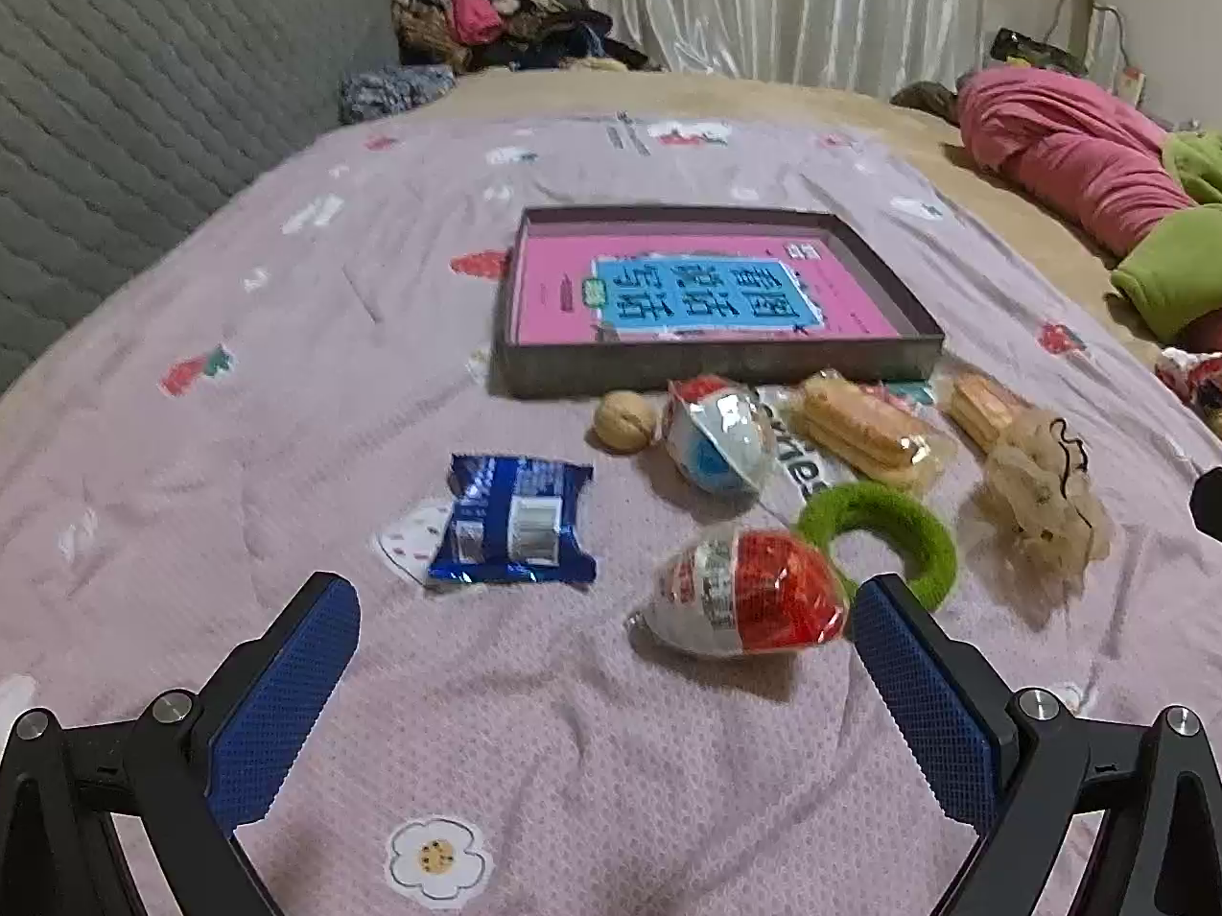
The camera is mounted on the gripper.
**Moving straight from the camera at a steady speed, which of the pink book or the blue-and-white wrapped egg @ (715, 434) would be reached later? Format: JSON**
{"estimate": "the pink book"}

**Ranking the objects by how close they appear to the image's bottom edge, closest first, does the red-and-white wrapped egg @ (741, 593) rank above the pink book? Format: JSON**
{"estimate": "yes"}

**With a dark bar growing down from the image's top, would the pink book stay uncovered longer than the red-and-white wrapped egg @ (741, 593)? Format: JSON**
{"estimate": "no"}

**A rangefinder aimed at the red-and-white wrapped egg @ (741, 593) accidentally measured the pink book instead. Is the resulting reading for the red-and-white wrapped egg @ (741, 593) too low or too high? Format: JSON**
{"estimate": "too high"}

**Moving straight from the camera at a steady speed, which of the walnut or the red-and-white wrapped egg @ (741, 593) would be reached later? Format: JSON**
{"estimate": "the walnut"}

